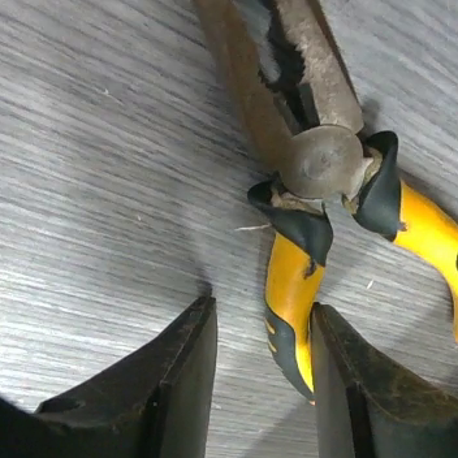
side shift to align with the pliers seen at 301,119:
Right 0.8 cm
